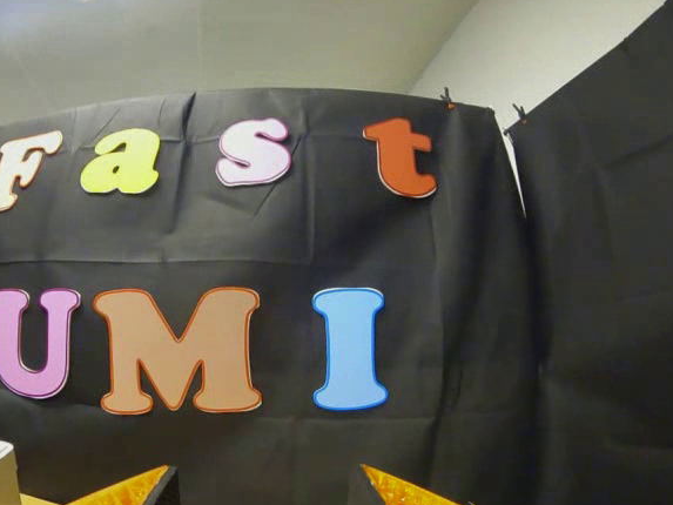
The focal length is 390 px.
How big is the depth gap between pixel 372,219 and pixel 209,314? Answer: approximately 17.6 centimetres
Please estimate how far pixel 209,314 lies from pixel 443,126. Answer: approximately 93.4 centimetres
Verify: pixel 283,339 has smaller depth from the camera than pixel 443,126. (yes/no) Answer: yes
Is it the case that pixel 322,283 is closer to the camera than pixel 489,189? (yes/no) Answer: yes
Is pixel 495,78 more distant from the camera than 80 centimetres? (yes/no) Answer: yes
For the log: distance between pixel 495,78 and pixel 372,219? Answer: approximately 114.2 centimetres
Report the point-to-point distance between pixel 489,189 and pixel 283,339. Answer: approximately 72.6 centimetres
